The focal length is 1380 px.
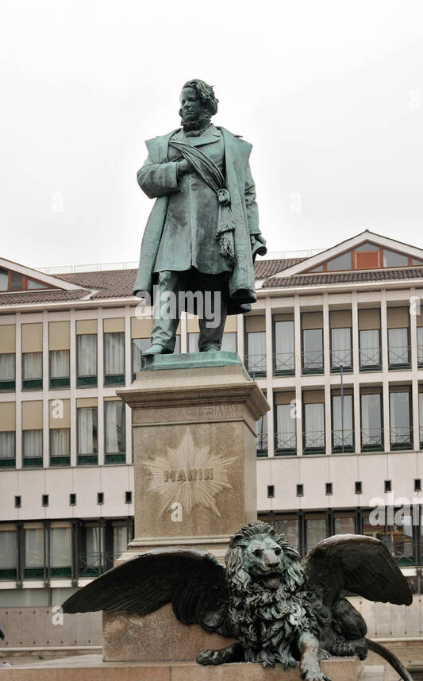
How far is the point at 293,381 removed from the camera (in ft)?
197

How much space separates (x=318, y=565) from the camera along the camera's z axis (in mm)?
10957

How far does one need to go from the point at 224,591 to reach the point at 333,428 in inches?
1921

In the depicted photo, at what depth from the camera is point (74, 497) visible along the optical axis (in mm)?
60139

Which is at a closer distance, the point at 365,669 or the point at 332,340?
the point at 365,669

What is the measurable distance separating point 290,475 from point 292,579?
158 ft

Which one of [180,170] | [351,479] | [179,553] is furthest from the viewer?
[351,479]

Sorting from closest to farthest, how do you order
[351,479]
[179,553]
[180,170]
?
[179,553]
[180,170]
[351,479]

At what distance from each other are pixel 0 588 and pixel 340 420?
54.1ft

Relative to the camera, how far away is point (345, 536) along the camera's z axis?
1097 centimetres

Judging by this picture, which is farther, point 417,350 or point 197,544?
point 417,350

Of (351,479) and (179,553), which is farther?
(351,479)

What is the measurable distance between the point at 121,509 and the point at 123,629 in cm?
4838

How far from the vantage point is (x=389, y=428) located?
2316 inches

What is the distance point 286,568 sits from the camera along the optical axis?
35.7ft

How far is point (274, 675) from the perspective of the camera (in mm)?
10454

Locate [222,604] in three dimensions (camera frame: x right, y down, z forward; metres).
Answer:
(0.09, 2.10, 10.96)

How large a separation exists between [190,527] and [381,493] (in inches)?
1853

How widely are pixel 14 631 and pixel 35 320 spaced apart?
48.9ft

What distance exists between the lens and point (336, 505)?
58253mm

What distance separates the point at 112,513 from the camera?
195 ft

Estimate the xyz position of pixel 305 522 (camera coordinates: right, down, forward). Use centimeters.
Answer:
(399, 776, 5888)

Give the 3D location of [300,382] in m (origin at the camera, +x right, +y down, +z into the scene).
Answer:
(3.87, 1.85, 60.14)
